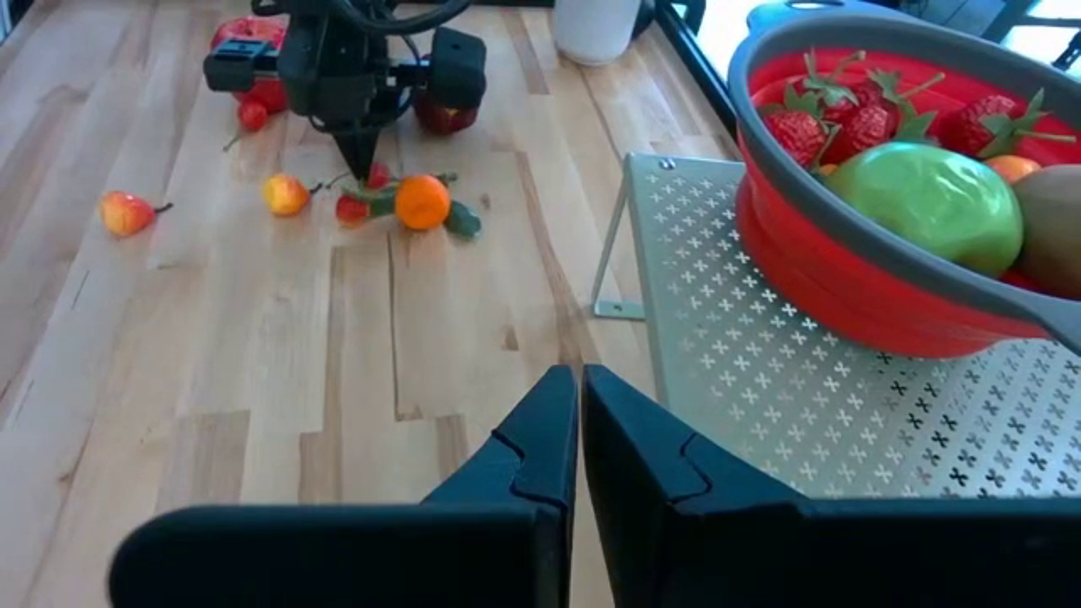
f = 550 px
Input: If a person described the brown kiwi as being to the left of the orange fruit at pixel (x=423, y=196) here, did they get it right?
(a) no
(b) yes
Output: (a)
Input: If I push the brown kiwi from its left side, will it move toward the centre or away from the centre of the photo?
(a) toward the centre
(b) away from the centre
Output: (b)
